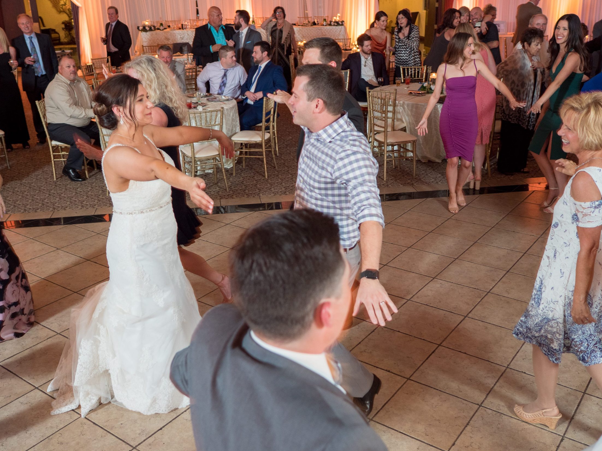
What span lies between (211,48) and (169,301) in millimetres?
7361

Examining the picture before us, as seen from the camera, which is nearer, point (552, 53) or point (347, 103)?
point (347, 103)

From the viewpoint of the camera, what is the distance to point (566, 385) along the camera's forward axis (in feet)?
9.00

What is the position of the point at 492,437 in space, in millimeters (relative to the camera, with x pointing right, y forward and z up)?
(841, 2423, -931)

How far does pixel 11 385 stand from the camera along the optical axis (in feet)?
9.42

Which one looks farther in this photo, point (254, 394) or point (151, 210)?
point (151, 210)

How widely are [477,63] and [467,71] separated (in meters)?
0.11

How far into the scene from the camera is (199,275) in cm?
355

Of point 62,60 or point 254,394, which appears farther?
point 62,60

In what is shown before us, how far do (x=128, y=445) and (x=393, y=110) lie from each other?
14.7 ft

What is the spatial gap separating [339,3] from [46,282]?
14.2 m

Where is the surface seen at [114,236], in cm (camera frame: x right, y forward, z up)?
(-87, 256, -5)

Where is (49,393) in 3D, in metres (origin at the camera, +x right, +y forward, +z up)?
(-1.27, 2.80, -0.85)

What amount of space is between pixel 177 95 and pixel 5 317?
1640mm

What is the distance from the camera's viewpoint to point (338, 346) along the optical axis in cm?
221

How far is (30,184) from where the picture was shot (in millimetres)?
6201

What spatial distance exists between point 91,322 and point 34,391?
1.70 ft

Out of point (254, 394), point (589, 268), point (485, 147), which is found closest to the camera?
point (254, 394)

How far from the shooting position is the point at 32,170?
671cm

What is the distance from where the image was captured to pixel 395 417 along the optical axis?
8.39ft

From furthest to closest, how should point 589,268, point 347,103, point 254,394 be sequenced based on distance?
point 347,103 → point 589,268 → point 254,394

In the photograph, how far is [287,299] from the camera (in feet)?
3.05

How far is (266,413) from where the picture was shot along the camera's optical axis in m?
0.90
